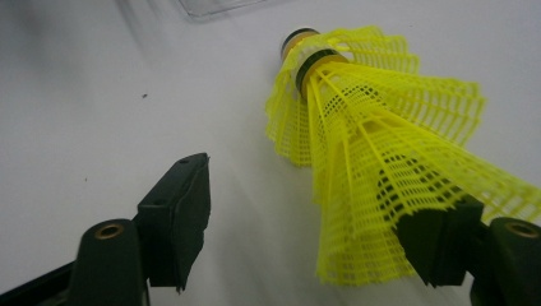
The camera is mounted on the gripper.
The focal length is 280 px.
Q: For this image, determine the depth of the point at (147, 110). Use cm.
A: 15.0 cm or so.
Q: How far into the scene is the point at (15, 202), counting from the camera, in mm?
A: 119 mm or so.
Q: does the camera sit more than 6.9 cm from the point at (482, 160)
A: Yes.
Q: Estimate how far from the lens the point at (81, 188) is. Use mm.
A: 124 mm, roughly.
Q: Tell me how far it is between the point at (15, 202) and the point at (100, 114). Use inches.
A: ~2.1 in
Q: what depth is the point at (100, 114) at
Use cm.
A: About 14.8 cm.
